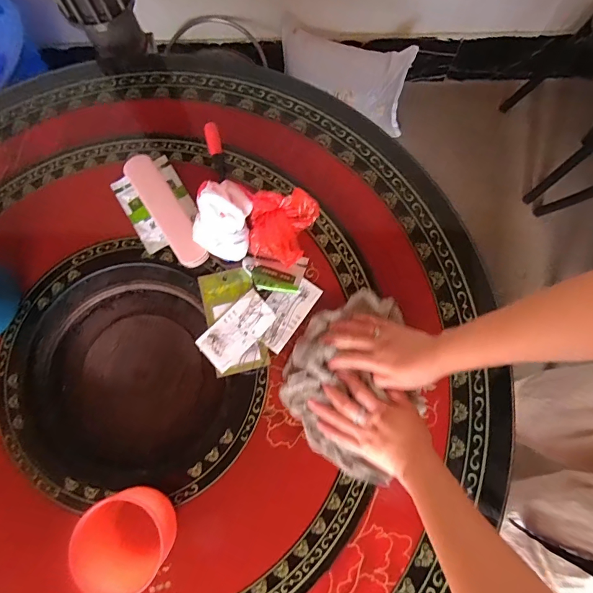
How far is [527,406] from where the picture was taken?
73.7cm

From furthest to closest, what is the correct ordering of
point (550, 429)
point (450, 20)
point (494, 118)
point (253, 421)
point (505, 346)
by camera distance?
point (494, 118) > point (450, 20) > point (550, 429) > point (253, 421) > point (505, 346)

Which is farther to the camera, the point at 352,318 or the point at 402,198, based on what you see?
the point at 402,198

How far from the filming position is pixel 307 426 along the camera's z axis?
53.5 cm

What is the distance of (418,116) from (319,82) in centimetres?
48.7

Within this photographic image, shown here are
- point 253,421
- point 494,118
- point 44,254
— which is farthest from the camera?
point 494,118

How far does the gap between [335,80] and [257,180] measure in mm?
809

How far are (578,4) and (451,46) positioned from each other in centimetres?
36.9

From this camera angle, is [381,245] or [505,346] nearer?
[505,346]

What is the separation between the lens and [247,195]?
1.837ft

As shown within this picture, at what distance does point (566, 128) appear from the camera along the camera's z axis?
4.703 ft

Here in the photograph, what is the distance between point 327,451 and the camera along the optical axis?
53.0 cm

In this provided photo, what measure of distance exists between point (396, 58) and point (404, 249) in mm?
737

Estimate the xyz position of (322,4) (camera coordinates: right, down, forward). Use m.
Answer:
(0.081, -0.895, 1.178)

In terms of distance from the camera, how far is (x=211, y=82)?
0.698 meters

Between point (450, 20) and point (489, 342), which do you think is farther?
point (450, 20)

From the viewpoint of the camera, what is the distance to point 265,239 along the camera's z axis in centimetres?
54.7

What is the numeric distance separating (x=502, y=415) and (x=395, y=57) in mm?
1022

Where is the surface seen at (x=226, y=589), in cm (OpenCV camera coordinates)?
(-9.3, 38.6, 50.7)

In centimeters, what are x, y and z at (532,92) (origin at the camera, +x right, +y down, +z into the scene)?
(84.2, -72.7, 137.3)

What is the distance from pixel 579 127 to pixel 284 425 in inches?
62.69

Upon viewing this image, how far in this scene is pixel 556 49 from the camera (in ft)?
3.966

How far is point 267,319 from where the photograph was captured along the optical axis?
1.800 feet
